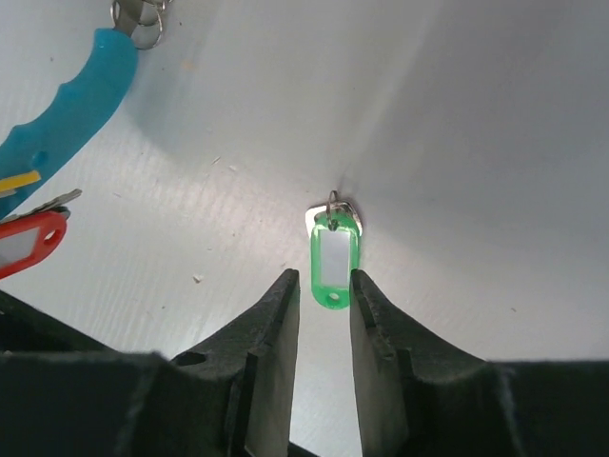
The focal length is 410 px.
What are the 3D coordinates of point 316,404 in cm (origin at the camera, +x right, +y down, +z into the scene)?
(0.7, 9.7, 22.6)

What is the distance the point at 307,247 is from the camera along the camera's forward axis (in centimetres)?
19.3

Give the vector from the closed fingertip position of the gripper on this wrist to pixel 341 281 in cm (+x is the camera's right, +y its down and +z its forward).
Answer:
(1.0, 0.8, 4.3)

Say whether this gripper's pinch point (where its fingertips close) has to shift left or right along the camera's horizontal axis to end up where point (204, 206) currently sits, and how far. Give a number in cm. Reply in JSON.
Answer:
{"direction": "left", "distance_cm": 5.4}

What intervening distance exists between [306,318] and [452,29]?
0.144 metres

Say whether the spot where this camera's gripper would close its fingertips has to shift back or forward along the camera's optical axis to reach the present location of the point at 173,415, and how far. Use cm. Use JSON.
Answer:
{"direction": "back", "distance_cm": 11.4}

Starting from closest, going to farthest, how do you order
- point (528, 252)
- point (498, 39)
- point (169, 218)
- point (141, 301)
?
point (498, 39) → point (528, 252) → point (169, 218) → point (141, 301)

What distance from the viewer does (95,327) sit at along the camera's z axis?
235 millimetres

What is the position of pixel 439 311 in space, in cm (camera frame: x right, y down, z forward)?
(6.4, 4.0, 19.2)

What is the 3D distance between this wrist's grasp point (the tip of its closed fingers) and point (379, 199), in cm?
4.9

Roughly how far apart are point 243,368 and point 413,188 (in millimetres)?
128

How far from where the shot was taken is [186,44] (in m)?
0.171

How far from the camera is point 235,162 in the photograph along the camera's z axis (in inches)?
7.27

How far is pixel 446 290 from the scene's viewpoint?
187 mm

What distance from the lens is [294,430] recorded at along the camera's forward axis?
23.7cm

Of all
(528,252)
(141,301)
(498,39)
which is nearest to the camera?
(498,39)

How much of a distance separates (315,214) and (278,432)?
119mm

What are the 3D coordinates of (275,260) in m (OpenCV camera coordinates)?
(-0.014, 0.015, 0.198)

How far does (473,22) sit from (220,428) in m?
0.159

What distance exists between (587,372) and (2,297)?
30.9 cm

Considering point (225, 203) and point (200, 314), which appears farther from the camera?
point (200, 314)

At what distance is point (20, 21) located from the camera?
0.593ft

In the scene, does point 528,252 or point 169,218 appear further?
point 169,218

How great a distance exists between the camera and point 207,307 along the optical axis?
0.708 ft

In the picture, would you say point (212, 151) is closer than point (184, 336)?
Yes

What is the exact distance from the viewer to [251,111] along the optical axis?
17.5cm

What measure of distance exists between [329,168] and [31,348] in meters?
0.219
